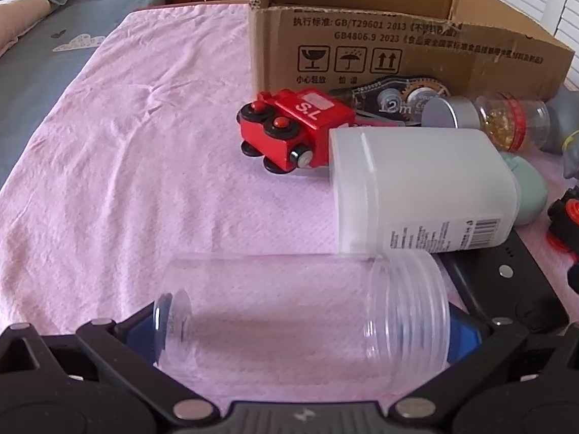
Question: In which direction, leftward or rightward from the camera, would a sideways sweep of the black power bank bring it into contact with the red toy train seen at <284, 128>? Answer in JSON.
Answer: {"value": "leftward"}

Question: Rotate the picture so its left edge becomes the top. Is the black power bank now above or below the red toy train? Answer in JSON.
Answer: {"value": "below"}

Question: Suppose another picture is butted against this photo's right edge. Is the white container seen at <431, 189> nearer that shared border than the opposite edge? Answer in JSON.
Answer: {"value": "yes"}

